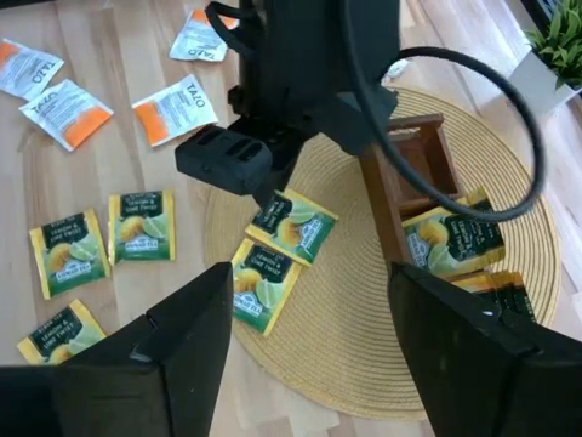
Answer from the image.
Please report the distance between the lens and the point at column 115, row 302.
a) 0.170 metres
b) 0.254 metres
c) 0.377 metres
c
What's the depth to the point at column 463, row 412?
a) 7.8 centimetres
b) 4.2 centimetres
a
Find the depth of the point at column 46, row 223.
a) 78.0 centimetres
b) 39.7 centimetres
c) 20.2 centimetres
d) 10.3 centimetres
b
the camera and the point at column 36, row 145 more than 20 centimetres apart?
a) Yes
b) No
a
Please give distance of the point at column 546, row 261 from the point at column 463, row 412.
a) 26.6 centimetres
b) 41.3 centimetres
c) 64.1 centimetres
b
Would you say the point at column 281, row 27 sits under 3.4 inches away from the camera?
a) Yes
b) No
b
